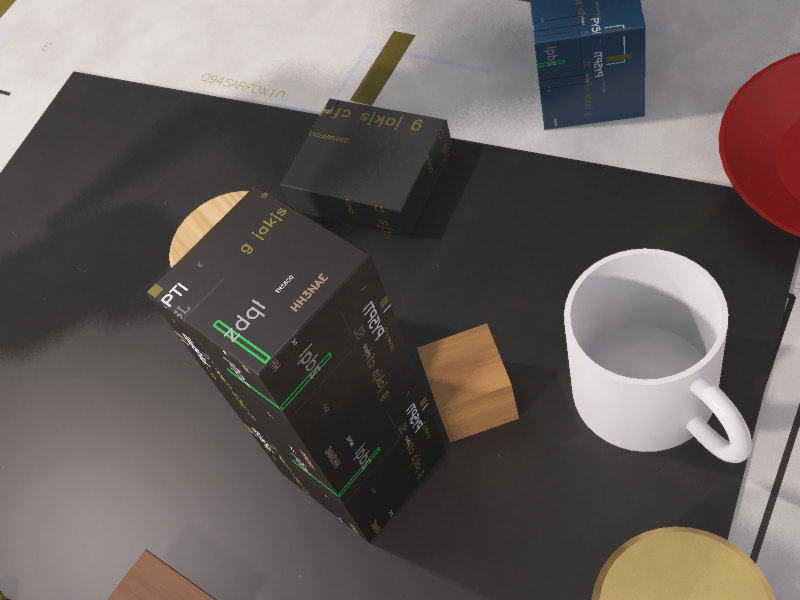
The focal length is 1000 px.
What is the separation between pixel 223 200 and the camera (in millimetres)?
536

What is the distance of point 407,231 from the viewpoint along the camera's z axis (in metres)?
0.649

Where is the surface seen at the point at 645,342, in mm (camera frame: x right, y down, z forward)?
(141, 24, 575)

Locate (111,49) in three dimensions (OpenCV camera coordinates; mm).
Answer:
(-237, -206, 821)

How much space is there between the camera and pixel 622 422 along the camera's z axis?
1.710 feet

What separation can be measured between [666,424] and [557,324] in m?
0.105

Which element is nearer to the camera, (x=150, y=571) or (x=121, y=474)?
(x=150, y=571)

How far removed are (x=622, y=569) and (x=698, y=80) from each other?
0.357 metres

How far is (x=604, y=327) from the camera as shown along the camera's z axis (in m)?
0.573

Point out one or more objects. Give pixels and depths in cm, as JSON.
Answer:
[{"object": "box", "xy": [306, 356], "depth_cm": 40.6}]

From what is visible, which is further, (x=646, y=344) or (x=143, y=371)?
(x=143, y=371)

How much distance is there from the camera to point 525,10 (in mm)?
750

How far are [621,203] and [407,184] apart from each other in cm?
13.7

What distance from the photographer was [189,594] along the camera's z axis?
52.6cm

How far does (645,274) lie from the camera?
536 mm

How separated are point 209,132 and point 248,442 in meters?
0.261

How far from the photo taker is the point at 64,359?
656 mm

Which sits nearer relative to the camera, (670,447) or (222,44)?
(670,447)
